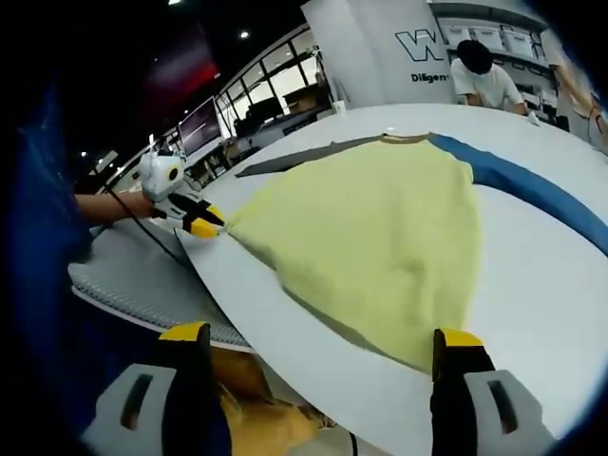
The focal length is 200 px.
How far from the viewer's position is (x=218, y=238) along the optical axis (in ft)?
1.039

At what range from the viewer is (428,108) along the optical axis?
2.107 feet

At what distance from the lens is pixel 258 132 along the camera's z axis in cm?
238.6

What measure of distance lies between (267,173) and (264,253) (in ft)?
1.094

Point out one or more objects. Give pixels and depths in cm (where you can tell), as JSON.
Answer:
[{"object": "person", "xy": [39, 237]}, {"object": "mesh", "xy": [133, 275]}, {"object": "garment", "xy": [380, 237], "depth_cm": 19.4}]

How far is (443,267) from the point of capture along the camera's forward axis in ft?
0.463

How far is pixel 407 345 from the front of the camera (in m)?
0.109

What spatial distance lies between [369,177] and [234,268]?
0.237m

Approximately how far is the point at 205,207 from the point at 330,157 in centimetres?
28.1

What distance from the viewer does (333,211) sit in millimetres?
256

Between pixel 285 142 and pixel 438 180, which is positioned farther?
pixel 285 142

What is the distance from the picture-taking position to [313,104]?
2.327 m

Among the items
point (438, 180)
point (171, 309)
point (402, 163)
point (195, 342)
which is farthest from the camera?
point (402, 163)

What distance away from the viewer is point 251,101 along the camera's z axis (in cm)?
406.5

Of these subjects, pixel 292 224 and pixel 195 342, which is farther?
pixel 292 224

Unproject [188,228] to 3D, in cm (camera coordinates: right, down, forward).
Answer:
(-21.4, -1.5, 29.1)

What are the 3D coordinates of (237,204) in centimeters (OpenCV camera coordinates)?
(-16.5, -6.9, 40.2)

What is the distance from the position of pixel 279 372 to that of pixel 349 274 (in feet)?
0.335
